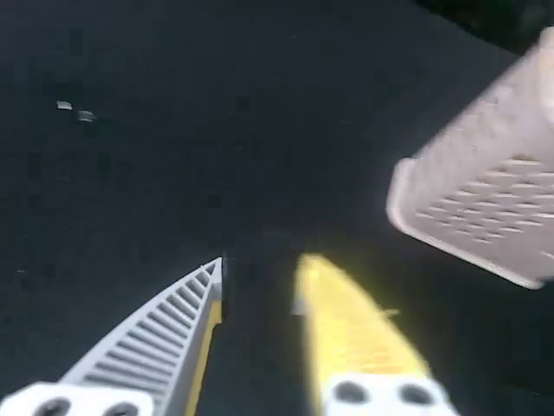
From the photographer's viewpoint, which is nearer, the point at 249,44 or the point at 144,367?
the point at 144,367

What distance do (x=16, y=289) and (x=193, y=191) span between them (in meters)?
0.13

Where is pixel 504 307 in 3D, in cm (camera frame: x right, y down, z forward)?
(19.0, 8.4, 31.7)

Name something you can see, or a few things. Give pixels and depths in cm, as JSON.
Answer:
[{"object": "basket", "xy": [485, 199], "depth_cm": 25.1}]

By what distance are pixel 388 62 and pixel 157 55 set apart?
0.713 ft

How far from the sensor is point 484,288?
1.049 feet

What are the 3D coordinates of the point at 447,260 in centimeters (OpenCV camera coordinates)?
(14.6, 4.7, 32.2)

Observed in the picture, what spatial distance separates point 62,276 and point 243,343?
0.13 metres

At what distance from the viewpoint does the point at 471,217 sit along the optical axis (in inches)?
10.76

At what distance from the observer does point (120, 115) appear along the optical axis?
1.009ft

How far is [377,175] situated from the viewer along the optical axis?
0.34m

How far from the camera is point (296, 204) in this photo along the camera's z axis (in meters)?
0.31

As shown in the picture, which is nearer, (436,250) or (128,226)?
(128,226)

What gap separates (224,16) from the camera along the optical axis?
0.37 metres

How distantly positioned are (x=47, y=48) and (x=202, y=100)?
12.9 centimetres

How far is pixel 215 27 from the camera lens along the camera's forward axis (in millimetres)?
360

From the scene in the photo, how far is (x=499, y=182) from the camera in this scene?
23.0cm

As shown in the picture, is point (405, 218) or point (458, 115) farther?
point (458, 115)
